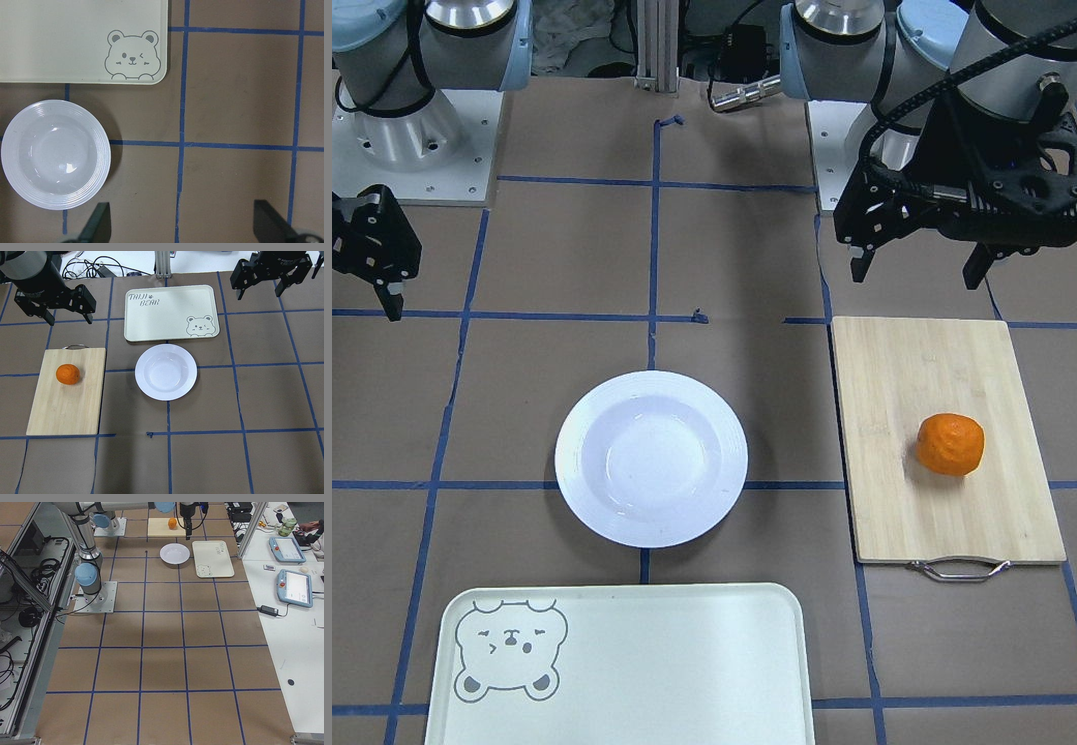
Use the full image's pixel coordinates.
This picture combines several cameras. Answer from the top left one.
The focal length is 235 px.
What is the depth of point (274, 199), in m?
0.505
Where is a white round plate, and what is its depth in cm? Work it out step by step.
Location: (15, 152)
Opposite edges: (55, 100), (55, 209)
Apparent size = 209 − 100 = 109 px
Physical size ≈ 22.4 cm
Depth = focal length × physical size ÷ apparent size = 235 × 22.4 ÷ 109 = 48.3 cm
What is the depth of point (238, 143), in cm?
49.9
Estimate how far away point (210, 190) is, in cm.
50.6
